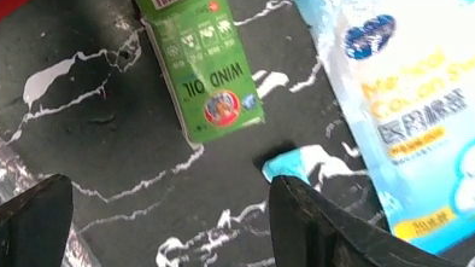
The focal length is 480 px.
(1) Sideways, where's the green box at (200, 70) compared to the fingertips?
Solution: Right by 1.1 centimetres.
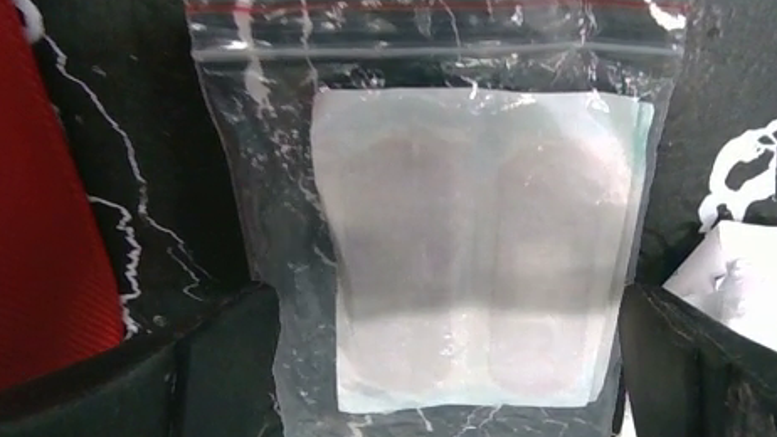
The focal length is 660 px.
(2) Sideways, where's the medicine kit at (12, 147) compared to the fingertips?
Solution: Left by 6.9 centimetres.
